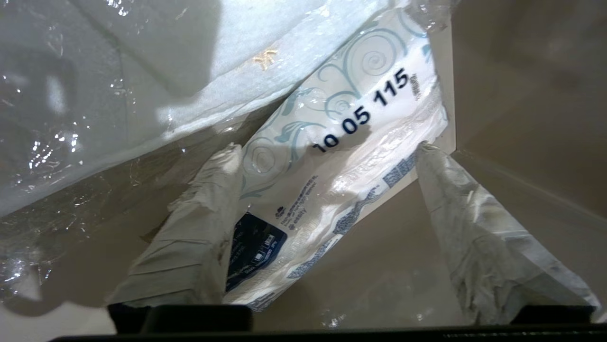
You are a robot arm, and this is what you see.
estimated 3D distance, the spot at column 146, row 167 to the spot at column 388, row 259 (mm): 177
estimated 3D distance, the spot at column 86, row 186 to the spot at column 271, row 121 (mm): 96
estimated 3D distance, the spot at column 432, row 100 to the spot at column 372, row 173 (mm): 50
the spot at column 146, row 167 depth from viewpoint (mm): 152
depth order the spot at column 380, row 109 vs the spot at column 388, row 259 - farther: spot at column 388, row 259
depth to the spot at column 86, row 186 (mm): 149
camera-to-spot at column 372, row 173 distance (mm): 169
